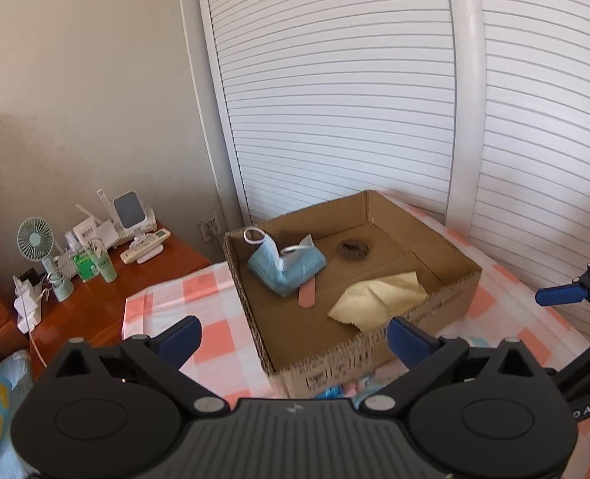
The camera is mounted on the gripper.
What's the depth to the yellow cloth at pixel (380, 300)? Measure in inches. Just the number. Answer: 12.8
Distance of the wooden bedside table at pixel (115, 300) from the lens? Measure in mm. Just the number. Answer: 512
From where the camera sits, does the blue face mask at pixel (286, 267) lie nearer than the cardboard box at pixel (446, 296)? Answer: Nope.
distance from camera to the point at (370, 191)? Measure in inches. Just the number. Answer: 18.5
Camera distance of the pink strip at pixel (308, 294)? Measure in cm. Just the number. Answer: 36.4
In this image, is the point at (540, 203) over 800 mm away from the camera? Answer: Nope.
